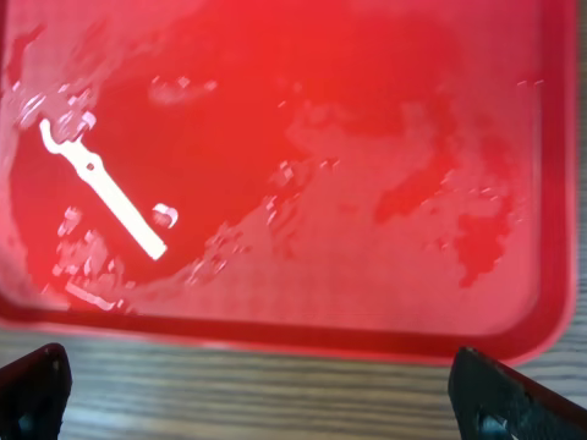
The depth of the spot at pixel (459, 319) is twenty-six centimetres.
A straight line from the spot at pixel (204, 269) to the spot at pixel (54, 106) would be seventeen centimetres long.
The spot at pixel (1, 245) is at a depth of twenty-eight centimetres.
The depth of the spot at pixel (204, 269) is twenty-seven centimetres.
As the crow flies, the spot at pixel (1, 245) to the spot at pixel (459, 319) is thirty-three centimetres.
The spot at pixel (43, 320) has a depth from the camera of twenty-seven centimetres.
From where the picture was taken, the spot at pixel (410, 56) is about twenty-seven centimetres away.
